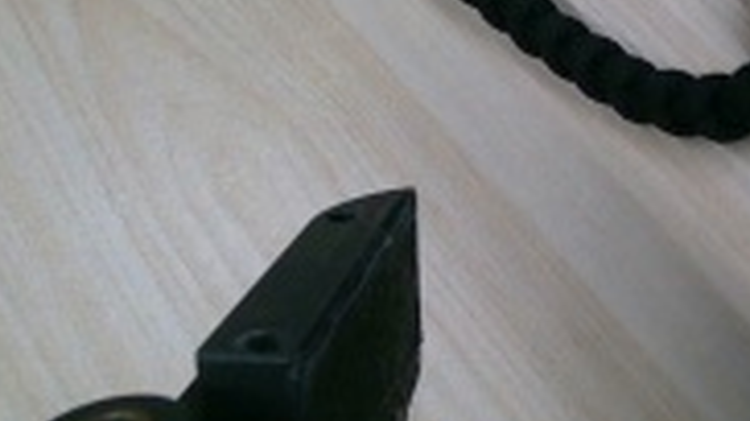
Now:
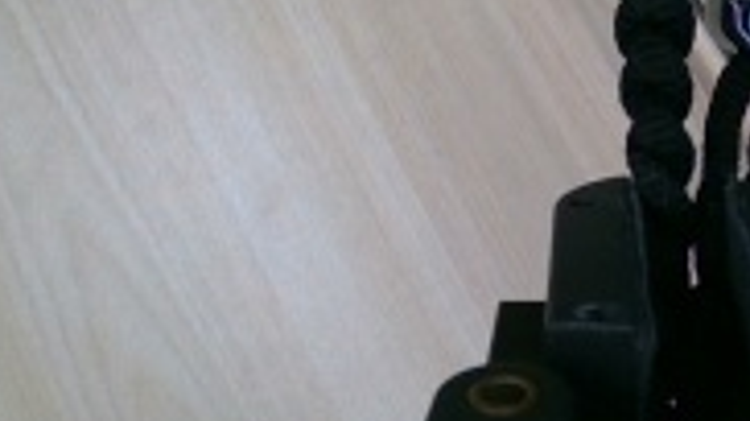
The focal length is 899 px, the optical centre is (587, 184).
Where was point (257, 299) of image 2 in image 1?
out of view
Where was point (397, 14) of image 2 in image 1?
out of view
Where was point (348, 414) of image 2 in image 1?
out of view
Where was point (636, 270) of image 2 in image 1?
on the gripper
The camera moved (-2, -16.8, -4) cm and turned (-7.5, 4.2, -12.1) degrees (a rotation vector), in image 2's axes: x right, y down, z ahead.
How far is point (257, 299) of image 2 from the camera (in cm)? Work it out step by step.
In image 1: out of view, so can't triangulate
Depth ~ 21.3 cm
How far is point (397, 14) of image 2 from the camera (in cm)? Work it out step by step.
In image 1: out of view, so can't triangulate
Depth ~ 22.0 cm
